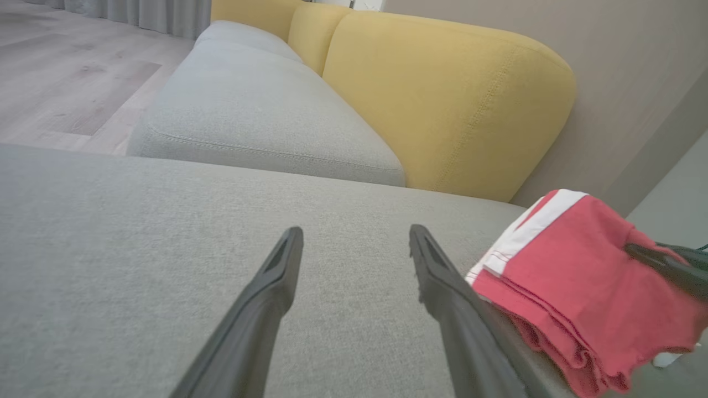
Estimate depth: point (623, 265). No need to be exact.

around 24 cm

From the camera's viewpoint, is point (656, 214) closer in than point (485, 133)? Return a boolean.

false

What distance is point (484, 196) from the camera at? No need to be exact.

around 70 cm

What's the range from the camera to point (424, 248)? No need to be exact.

around 9 cm

